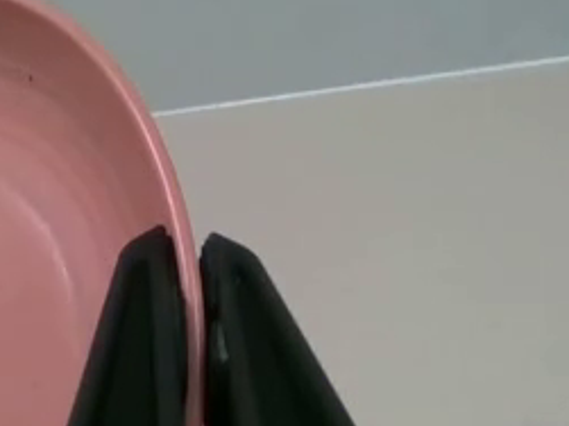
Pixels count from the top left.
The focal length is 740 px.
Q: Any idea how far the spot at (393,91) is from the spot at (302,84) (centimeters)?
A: 9.6 cm
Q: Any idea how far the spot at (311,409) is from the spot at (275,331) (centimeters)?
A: 1.3 cm
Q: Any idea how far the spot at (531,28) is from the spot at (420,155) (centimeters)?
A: 16.4 cm
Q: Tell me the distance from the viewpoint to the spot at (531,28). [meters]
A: 0.669 m
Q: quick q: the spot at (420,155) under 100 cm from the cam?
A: yes
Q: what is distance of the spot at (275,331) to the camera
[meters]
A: 0.097 m
